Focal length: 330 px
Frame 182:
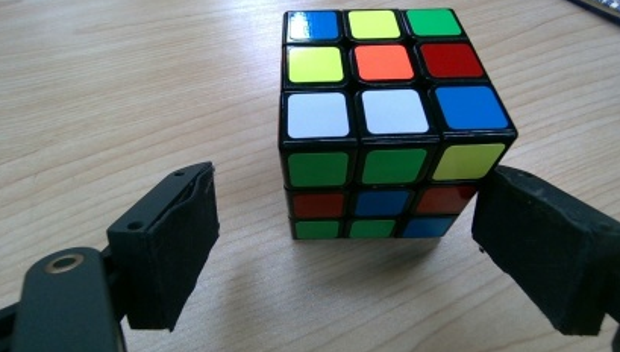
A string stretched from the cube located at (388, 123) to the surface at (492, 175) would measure 0.036 m.
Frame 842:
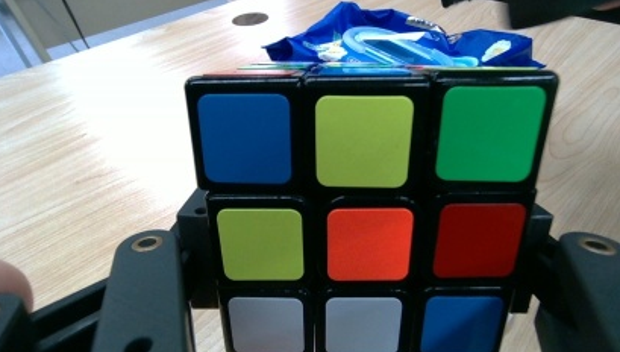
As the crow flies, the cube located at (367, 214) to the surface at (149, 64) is 0.373 m.
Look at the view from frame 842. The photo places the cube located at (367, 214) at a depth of 0.067 m.
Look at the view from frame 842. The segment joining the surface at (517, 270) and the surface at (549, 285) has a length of 0.007 m.
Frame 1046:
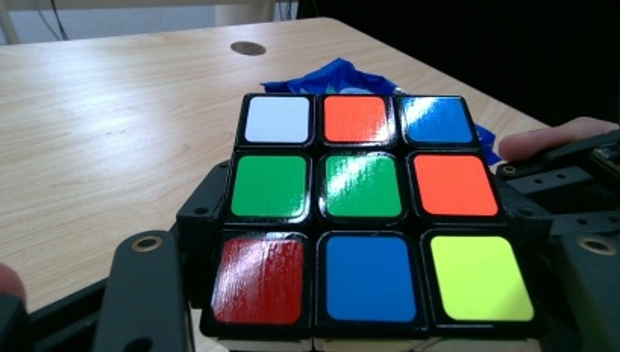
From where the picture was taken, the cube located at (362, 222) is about 0.072 m away.
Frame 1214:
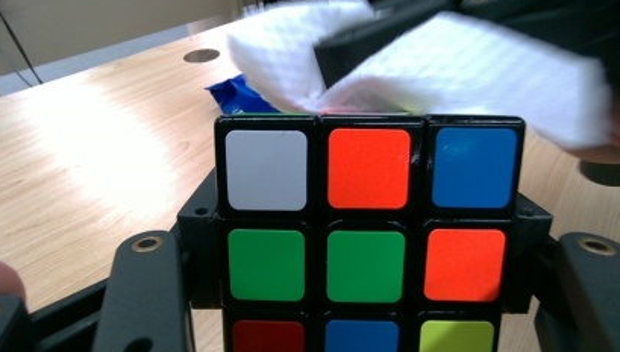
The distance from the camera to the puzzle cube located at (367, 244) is 0.071 m.
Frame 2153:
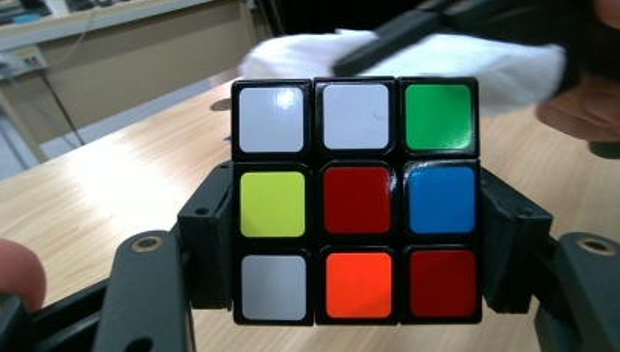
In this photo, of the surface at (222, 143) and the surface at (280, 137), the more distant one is the surface at (222, 143).
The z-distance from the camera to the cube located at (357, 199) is 0.082 m.
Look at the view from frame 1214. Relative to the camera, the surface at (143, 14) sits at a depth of 1.417 m.
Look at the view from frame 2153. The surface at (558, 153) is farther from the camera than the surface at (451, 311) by 0.210 m.
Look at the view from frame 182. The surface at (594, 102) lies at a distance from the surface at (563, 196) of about 0.128 m.
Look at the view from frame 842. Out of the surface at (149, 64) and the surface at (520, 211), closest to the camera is the surface at (520, 211).
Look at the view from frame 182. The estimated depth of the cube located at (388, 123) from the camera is 0.069 m.
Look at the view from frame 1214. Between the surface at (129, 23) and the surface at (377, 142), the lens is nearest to the surface at (377, 142).
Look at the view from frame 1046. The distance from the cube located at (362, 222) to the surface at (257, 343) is 0.033 m.
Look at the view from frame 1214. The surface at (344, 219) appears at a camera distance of 0.071 m.
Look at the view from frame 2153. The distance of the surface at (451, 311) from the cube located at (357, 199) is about 0.036 m.
